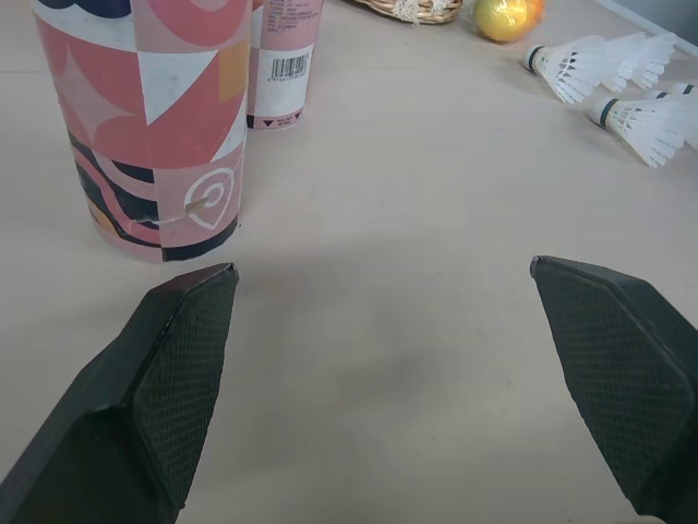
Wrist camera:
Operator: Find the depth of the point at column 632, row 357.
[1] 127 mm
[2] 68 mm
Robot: [2]
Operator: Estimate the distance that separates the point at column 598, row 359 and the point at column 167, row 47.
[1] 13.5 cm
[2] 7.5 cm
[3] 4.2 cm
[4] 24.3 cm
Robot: [1]
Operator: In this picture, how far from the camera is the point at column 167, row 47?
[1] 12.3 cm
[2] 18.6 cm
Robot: [1]
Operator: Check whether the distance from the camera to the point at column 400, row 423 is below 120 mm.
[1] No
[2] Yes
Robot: [1]
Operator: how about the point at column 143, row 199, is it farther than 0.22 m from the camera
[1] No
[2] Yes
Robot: [1]
